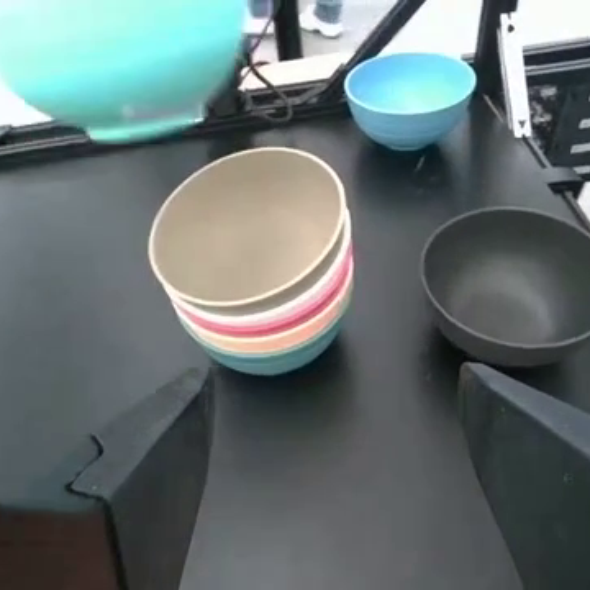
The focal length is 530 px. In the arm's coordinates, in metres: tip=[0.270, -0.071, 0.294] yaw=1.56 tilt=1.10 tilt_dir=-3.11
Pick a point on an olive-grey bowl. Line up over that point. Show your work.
Olive-grey bowl: pixel (251, 230)
Going straight down, the gripper lands: below the image
Offset right in the image ~ -0.060 m
Offset up in the image ~ 0.287 m
Image right, in the arm's axes = (cos(yaw), sin(yaw)) = (cos(1.56), sin(1.56)) = (0.011, 1.000)
Image up, in the arm's axes = (-sin(yaw), cos(yaw)) = (-1.000, 0.011)
Move = offset right * image right + offset up * image up = -0.060 * (0.011, 1.000) + 0.287 * (-1.000, 0.011) = (-0.288, -0.057) m
Goal = tip + move = (0.270, -0.071) + (-0.288, -0.057) = (-0.018, -0.128) m
Length of the move = sqrt((-0.288)**2 + (-0.057)**2) = 0.294 m
Lined up before moving (within 0.02 m)? 0.294 >= 0.02, so no
